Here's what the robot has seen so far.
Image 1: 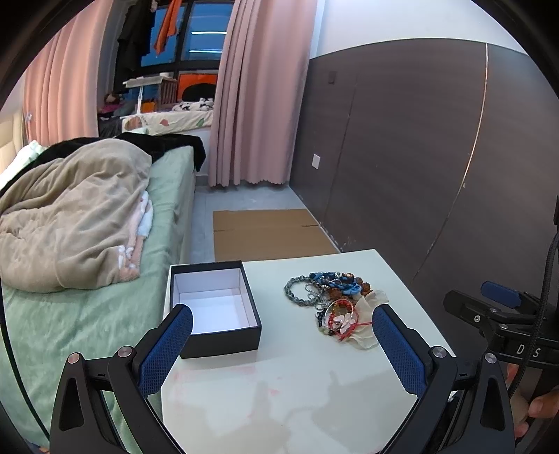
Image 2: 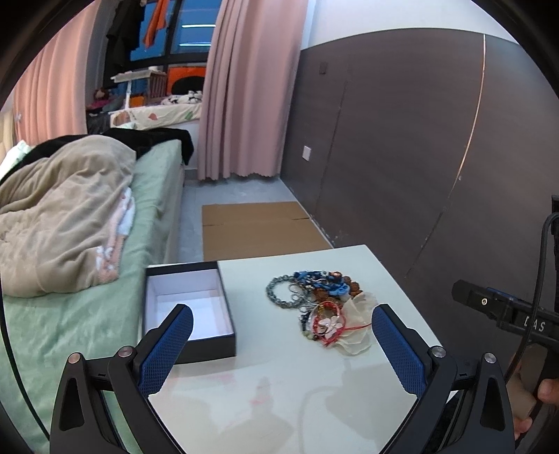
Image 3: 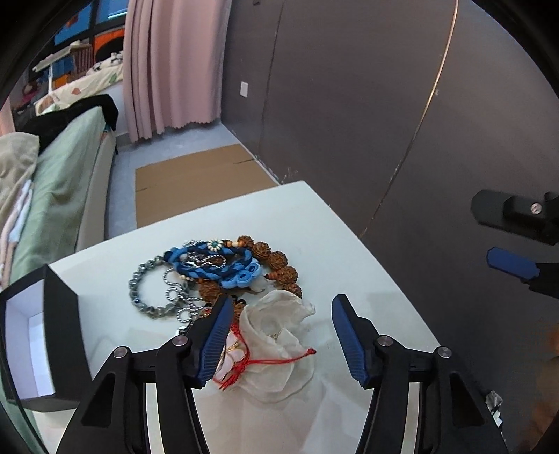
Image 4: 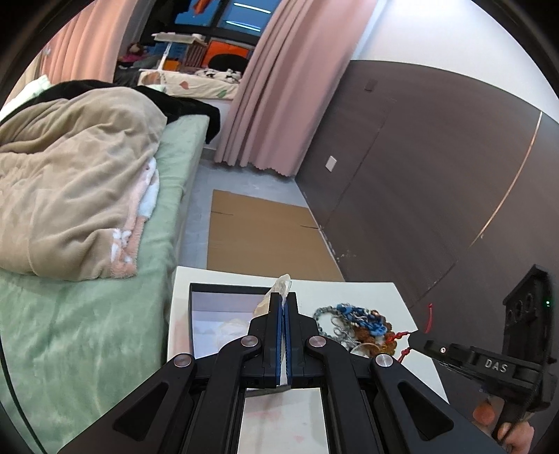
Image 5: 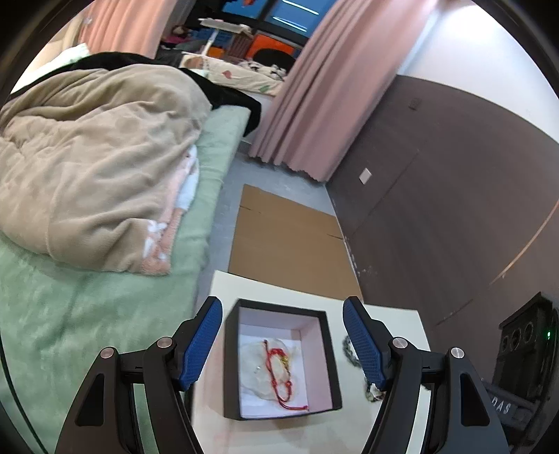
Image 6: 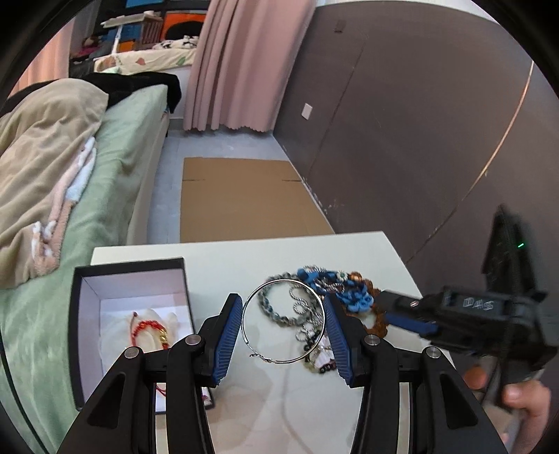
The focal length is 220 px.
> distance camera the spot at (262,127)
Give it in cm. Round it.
about 144 cm
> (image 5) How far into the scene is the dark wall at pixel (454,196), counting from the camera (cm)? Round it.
about 66 cm
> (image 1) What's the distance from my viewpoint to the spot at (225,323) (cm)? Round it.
about 28 cm
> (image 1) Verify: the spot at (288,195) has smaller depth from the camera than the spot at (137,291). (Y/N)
N
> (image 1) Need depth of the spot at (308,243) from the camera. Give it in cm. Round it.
about 124 cm
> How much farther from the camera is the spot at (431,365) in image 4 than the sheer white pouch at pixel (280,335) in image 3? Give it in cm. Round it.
16 cm
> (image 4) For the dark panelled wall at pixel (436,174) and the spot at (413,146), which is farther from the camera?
the spot at (413,146)
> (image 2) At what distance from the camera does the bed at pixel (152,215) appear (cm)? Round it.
about 47 cm
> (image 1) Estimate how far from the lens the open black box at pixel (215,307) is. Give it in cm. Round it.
about 30 cm
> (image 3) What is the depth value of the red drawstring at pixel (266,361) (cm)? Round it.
about 13 cm
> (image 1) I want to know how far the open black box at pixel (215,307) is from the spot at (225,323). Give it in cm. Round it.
about 3 cm
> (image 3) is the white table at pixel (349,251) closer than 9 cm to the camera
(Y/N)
N
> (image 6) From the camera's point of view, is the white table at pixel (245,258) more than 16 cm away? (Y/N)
Y
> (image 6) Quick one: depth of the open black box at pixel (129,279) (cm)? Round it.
about 15 cm
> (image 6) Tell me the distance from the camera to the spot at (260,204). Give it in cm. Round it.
about 100 cm
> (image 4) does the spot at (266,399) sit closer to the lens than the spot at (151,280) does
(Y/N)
Y
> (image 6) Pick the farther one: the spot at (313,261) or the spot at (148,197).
the spot at (148,197)
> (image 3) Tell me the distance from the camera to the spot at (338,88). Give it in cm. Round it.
about 53 cm
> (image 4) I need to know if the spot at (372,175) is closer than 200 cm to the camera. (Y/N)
Y
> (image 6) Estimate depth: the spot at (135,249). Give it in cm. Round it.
about 21 cm
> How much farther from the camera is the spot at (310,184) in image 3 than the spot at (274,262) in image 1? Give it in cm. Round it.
43 cm
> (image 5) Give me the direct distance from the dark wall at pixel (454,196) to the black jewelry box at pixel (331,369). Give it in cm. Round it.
about 87 cm
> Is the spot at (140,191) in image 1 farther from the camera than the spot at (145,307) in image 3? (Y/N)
Y
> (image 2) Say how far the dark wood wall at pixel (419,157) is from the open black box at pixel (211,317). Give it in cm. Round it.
about 77 cm
